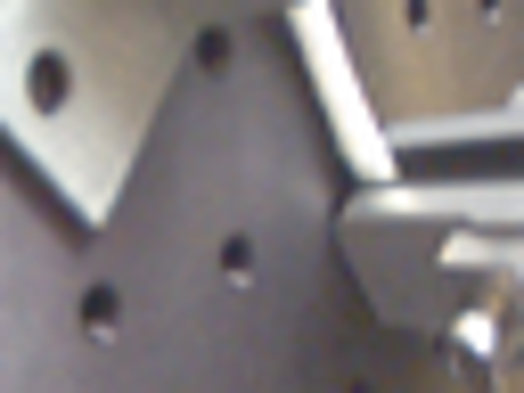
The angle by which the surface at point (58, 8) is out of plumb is 89°.
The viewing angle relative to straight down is 41°.
